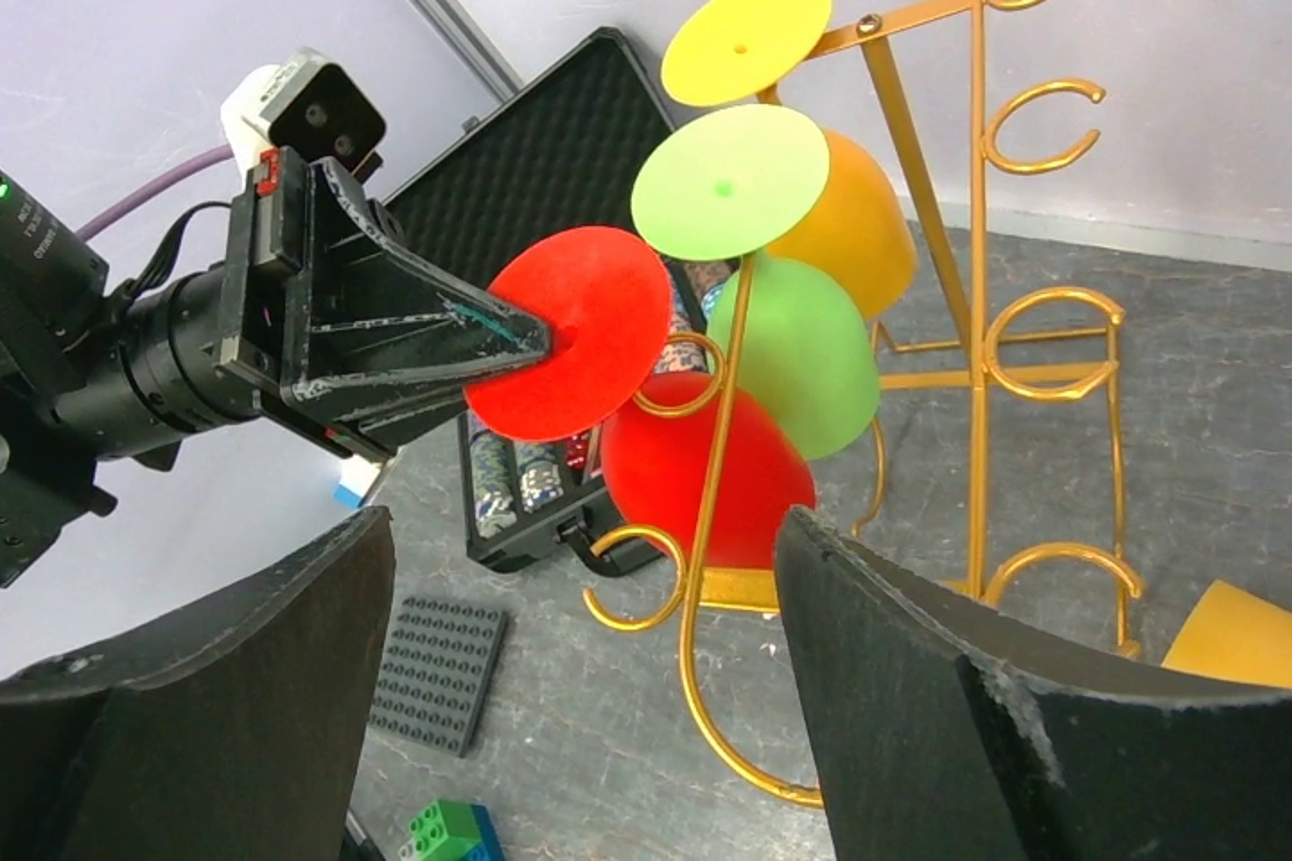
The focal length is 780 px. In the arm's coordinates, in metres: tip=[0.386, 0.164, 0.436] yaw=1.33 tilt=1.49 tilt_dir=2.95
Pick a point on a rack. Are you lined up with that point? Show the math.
Rack: at (715, 587)
Going straight down, the gripper lands at: (976, 801)
Offset right in the image ≈ -0.012 m
Offset up in the image ≈ 0.021 m
Image right, in the arm's axes = (cos(yaw), sin(yaw)) = (cos(1.33), sin(1.33)) = (0.238, 0.971)
Image up, in the arm's axes = (-sin(yaw), cos(yaw)) = (-0.971, 0.238)
Move = offset right × image right + offset up × image up = -0.012 × (0.238, 0.971) + 0.021 × (-0.971, 0.238) = (-0.023, -0.007) m
Goal = tip + move = (0.386, 0.164) + (-0.023, -0.007) = (0.363, 0.157) m
Distance to move = √((-0.023)² + (-0.007)²) = 0.024 m
Lined up (within 0.02 m)? 0.024 ≥ 0.02, so no
